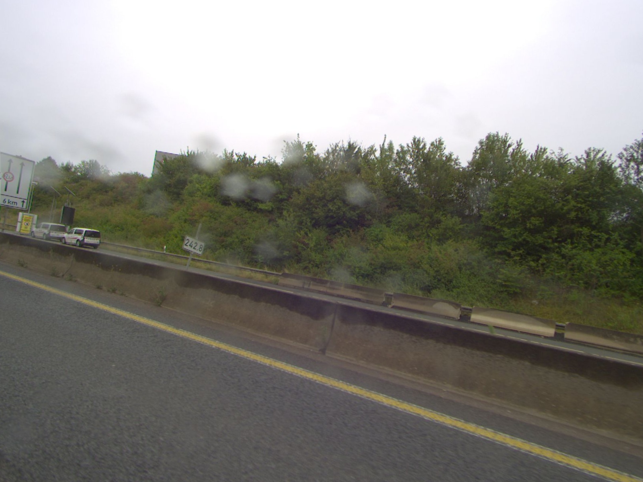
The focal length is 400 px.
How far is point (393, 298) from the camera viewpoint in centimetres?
2459

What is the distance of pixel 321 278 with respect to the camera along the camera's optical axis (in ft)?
107

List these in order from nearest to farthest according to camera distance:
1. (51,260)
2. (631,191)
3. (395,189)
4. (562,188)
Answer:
(51,260)
(631,191)
(562,188)
(395,189)

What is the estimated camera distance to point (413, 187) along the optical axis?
39274 millimetres

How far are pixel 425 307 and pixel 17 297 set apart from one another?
19130 mm

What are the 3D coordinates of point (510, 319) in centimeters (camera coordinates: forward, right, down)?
(2045, 989, 393)

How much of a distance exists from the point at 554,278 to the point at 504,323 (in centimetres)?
945

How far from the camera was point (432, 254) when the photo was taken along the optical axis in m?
29.1

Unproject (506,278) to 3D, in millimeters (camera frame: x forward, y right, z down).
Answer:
(25911, 12262, 2394)

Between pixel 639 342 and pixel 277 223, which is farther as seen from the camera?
pixel 277 223

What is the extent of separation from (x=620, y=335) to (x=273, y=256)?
24.4 m

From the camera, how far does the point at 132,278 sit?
9088mm

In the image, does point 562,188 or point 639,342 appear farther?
point 562,188

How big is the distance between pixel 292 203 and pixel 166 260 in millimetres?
12830

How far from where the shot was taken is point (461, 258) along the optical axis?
2845 cm

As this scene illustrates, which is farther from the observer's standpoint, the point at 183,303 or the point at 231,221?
the point at 231,221

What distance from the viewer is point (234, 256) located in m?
37.4

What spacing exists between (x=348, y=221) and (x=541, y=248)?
54.3 ft

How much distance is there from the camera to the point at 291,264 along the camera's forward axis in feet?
112

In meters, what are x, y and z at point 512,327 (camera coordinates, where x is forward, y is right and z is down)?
(20.09, 9.82, 4.31)

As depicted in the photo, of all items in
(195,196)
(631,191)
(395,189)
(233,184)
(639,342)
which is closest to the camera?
(639,342)

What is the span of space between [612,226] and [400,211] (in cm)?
1693

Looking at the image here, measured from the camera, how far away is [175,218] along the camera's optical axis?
46.0 meters
